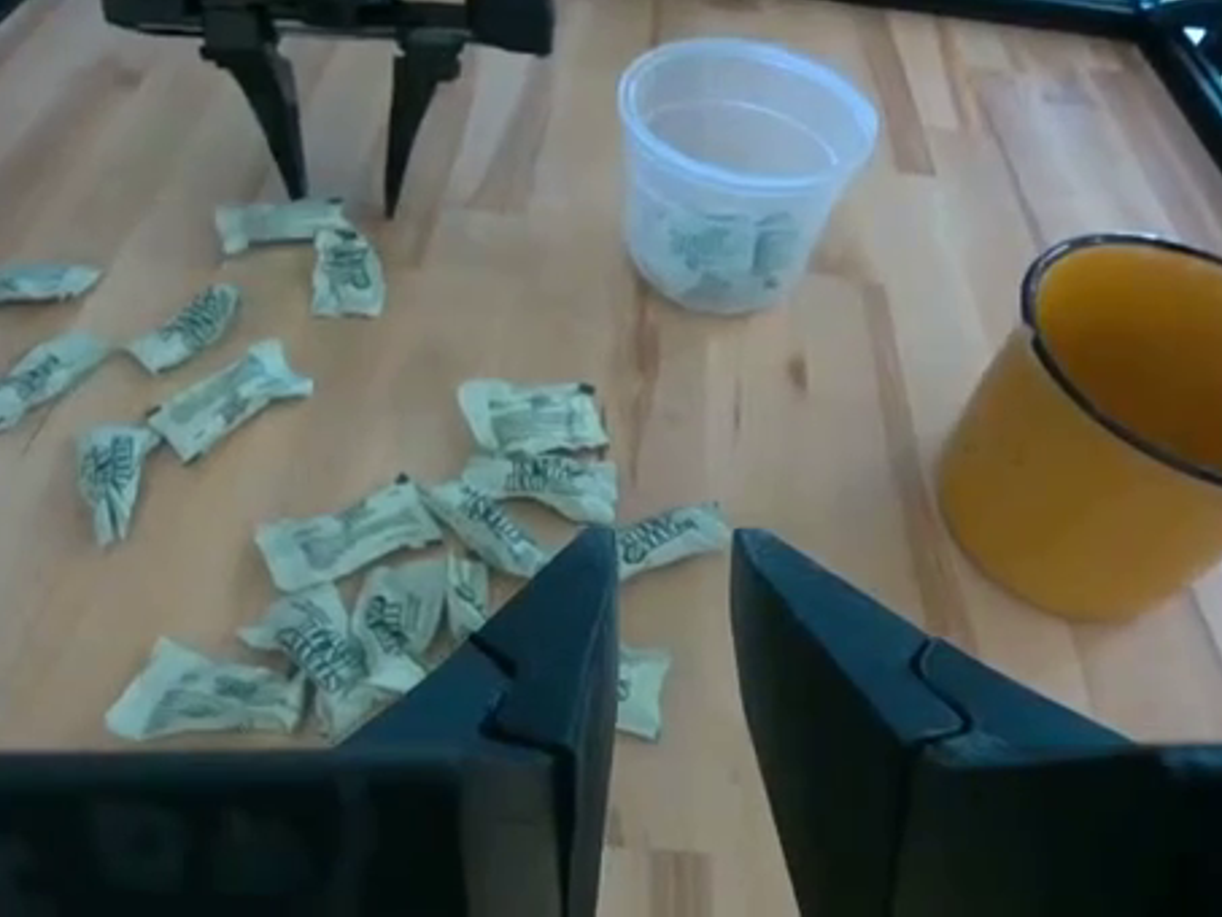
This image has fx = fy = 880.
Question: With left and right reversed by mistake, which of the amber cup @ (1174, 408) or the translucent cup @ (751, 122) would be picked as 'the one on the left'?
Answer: The amber cup.

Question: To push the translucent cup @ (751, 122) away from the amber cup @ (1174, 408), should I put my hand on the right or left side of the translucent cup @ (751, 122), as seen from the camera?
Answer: Right.

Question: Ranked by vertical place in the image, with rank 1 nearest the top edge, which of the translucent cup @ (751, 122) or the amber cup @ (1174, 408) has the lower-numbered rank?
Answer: The translucent cup.

